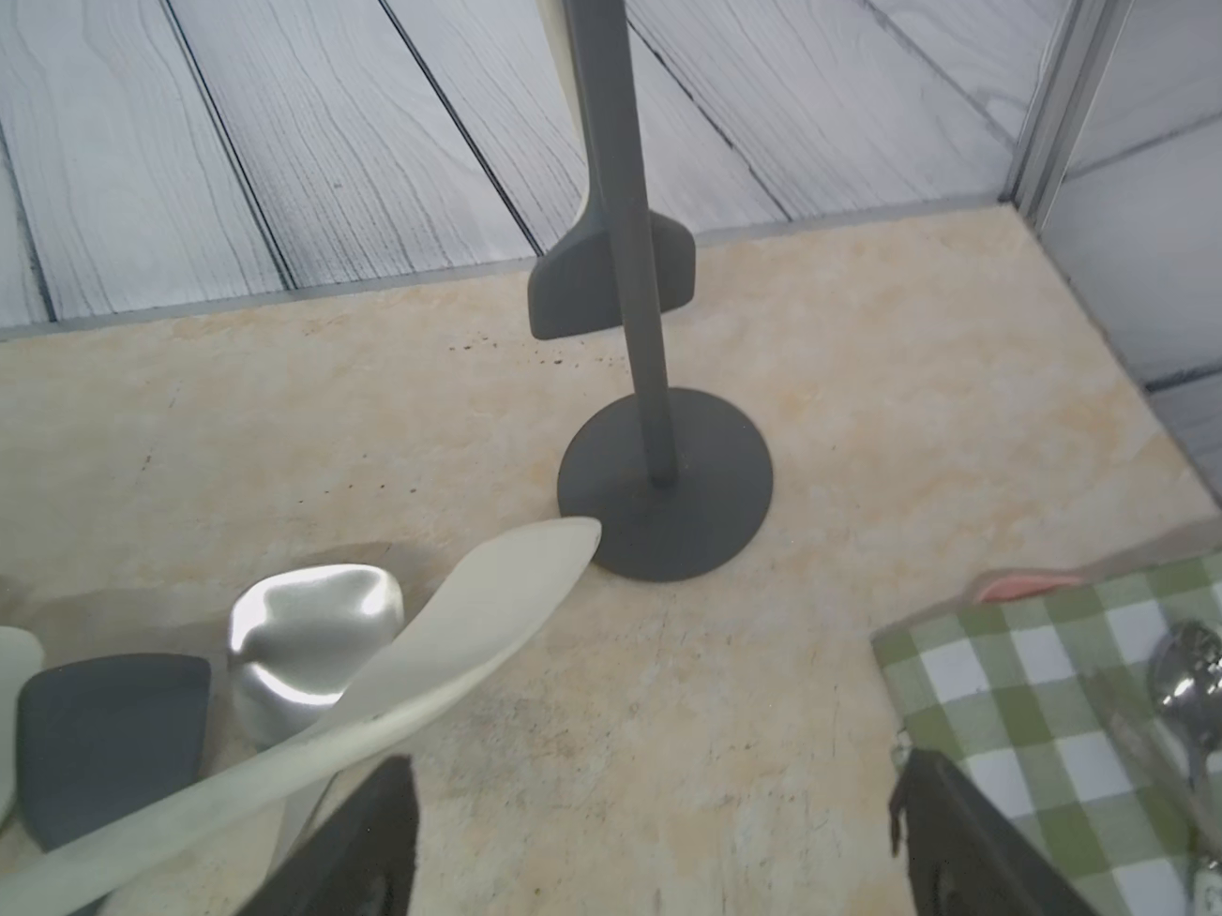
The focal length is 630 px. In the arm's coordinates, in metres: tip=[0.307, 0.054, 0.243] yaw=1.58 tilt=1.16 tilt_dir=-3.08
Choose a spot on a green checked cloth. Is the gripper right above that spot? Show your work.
Green checked cloth: pixel (980, 668)
Where the gripper would land: (729, 900)
Error right in the image ≈ 0.126 m
Error up in the image ≈ 0.084 m
Image right, in the arm's axes = (cos(yaw), sin(yaw)) = (cos(1.58), sin(1.58)) = (-0.009, 1.000)
Image up, in the arm's axes = (-sin(yaw), cos(yaw)) = (-1.000, -0.009)
Move = error right × image right + error up × image up = 0.126 × (-0.009, 1.000) + 0.084 × (-1.000, -0.009) = (-0.085, 0.125) m
New position = tip + move = (0.307, 0.054) + (-0.085, 0.125) = (0.222, 0.179) m
Length of the move = √((-0.085)² + 0.125²) = 0.151 m
Lined up (within 0.02 m)? 0.151 ≥ 0.02, so no
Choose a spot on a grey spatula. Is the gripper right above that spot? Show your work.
Grey spatula: pixel (111, 724)
Where the gripper would land: (729, 900)
Error right in the image ≈ -0.298 m
Error up in the image ≈ 0.064 m
Image right, in the arm's axes = (cos(yaw), sin(yaw)) = (cos(1.58), sin(1.58)) = (-0.009, 1.000)
Image up, in the arm's axes = (-sin(yaw), cos(yaw)) = (-1.000, -0.009)
Move = error right × image right + error up × image up = -0.298 × (-0.009, 1.000) + 0.064 × (-1.000, -0.009) = (-0.061, -0.299) m
New position = tip + move = (0.307, 0.054) + (-0.061, -0.299) = (0.246, -0.245) m
Length of the move = √((-0.061)² + (-0.299)²) = 0.305 m
Lined up (within 0.02 m)? 0.305 ≥ 0.02, so no
